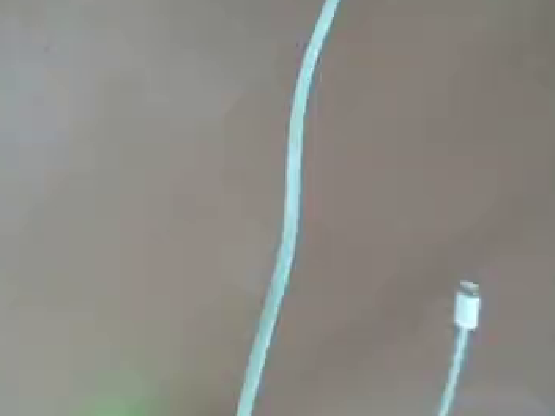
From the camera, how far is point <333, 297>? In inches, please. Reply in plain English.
The z-distance from the camera to point <333, 297> is 17.7 inches.
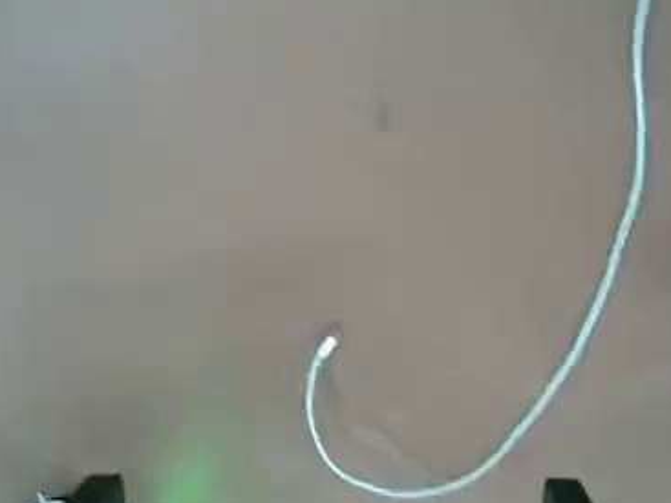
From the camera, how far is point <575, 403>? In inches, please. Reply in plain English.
The z-distance from the camera to point <575, 403> is 20.5 inches.
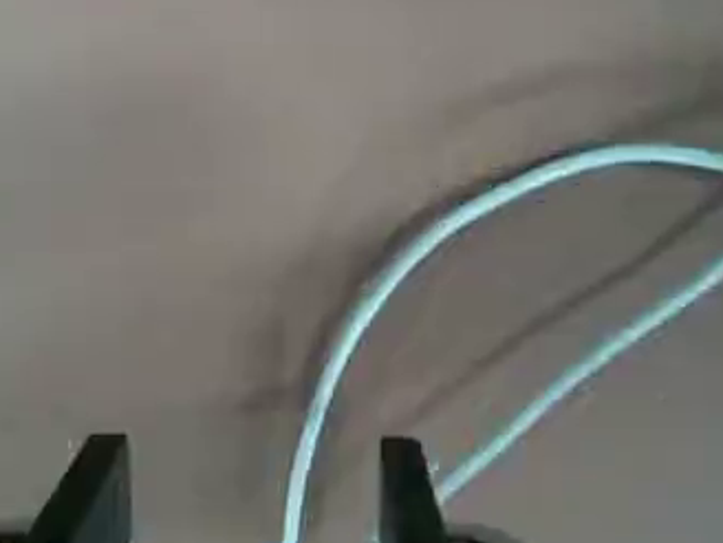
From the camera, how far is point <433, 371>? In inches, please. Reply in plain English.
The z-distance from the camera to point <433, 371> is 7.8 inches.
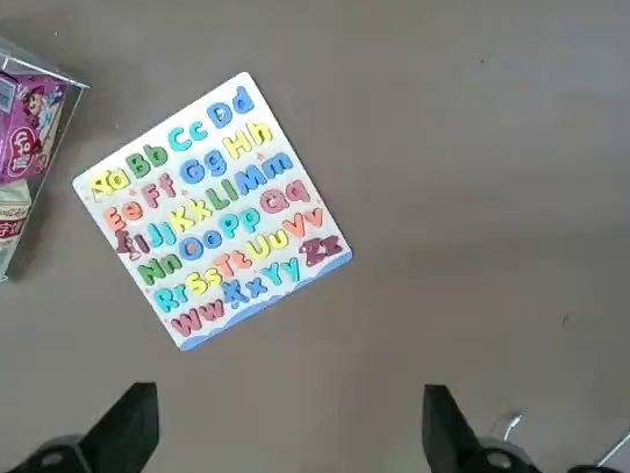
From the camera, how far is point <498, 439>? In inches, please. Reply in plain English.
The z-distance from the camera to point <498, 439> is 27.9 inches.
